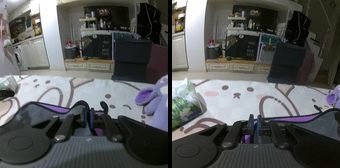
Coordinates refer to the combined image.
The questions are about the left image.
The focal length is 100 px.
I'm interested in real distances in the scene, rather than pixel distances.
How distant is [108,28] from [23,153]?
1887mm

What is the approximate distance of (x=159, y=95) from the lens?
0.212m

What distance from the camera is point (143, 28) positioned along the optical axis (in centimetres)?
117.8

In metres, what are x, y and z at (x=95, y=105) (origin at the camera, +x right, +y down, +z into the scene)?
(0.033, 0.062, 0.271)

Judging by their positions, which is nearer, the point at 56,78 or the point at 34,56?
the point at 56,78

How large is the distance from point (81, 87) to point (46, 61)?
84.75 inches

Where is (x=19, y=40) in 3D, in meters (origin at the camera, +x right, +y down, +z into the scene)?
(-2.094, -1.411, 2.340)

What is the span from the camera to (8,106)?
0.293m

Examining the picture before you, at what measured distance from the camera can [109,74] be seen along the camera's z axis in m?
1.848

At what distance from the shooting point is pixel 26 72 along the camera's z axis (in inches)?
94.95

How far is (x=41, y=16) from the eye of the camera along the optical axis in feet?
5.034

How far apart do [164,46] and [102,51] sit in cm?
118.9

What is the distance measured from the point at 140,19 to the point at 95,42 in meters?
0.959

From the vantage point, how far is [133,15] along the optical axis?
1.226m

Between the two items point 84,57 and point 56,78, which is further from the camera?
point 84,57

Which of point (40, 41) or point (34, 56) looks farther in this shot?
point (34, 56)

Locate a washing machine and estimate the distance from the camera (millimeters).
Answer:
[18, 58], 2339 millimeters

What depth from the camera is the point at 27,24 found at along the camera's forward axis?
7.069ft
